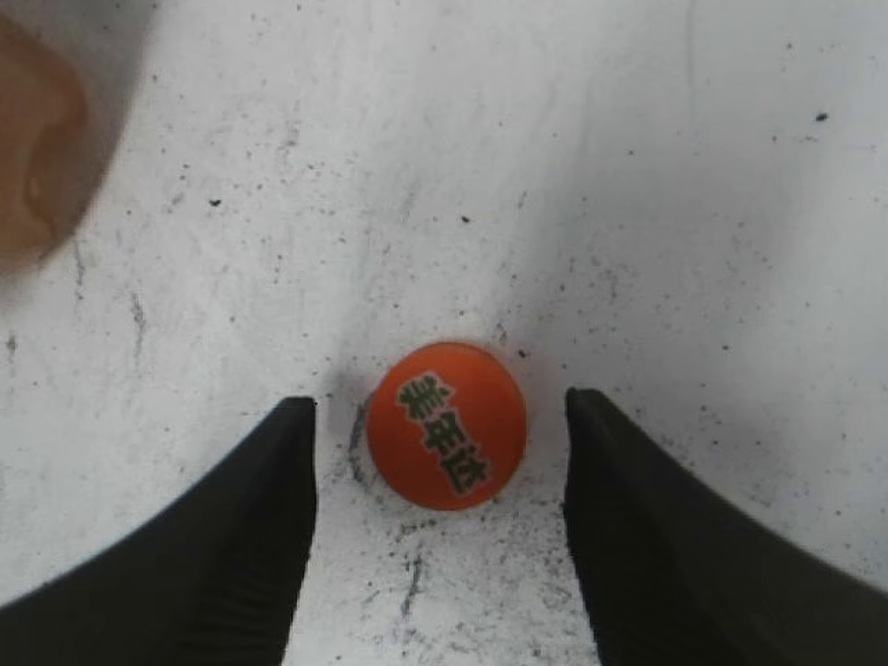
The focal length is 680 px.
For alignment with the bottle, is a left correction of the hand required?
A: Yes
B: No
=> A: Yes
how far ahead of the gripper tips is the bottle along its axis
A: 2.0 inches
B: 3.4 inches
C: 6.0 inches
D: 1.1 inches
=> D: 1.1 inches
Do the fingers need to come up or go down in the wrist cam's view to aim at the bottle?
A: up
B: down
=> A: up
